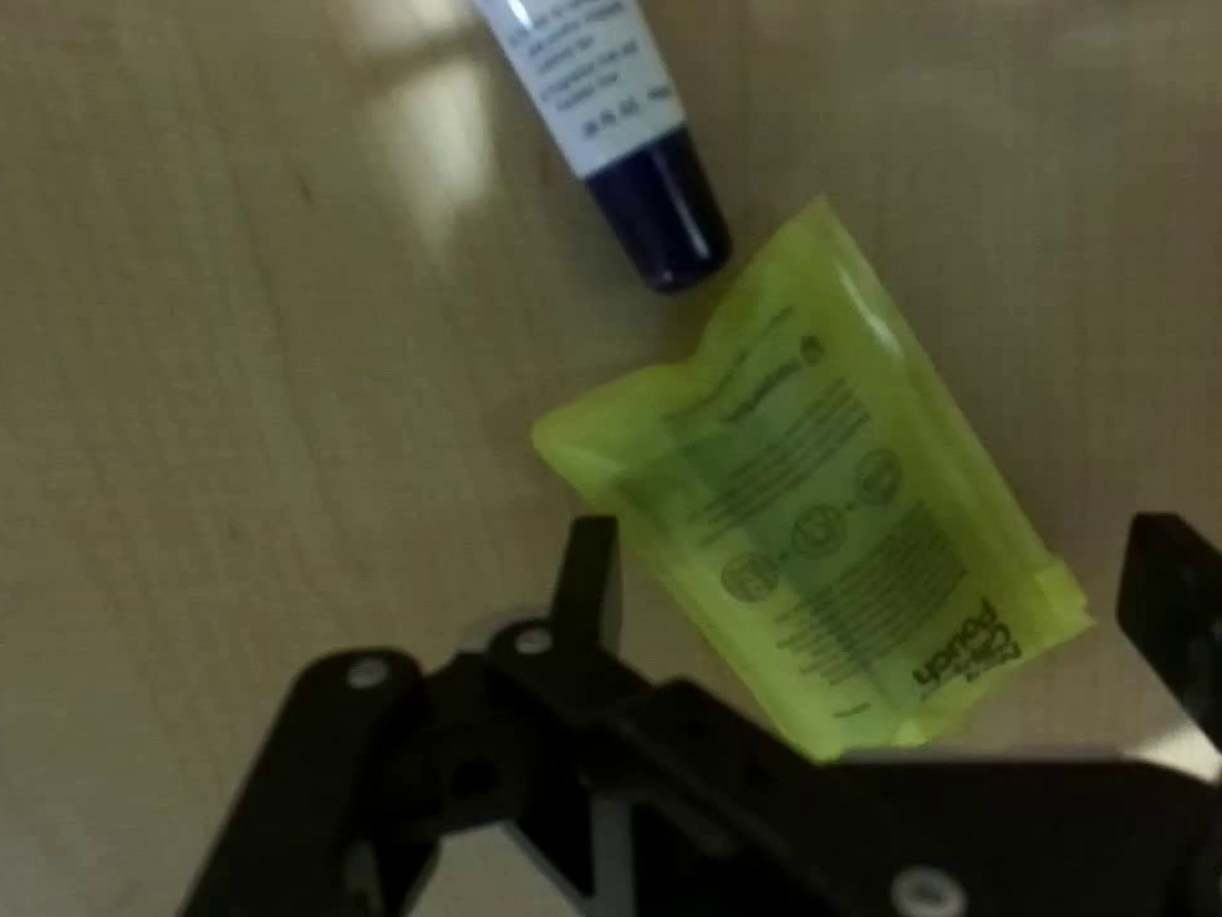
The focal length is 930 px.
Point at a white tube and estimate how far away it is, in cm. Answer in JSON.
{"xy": [614, 115], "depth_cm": 13.4}
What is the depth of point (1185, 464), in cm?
18.5
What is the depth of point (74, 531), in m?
0.158
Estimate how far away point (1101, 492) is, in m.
0.185
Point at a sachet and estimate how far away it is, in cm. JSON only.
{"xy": [820, 508], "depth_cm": 16.0}
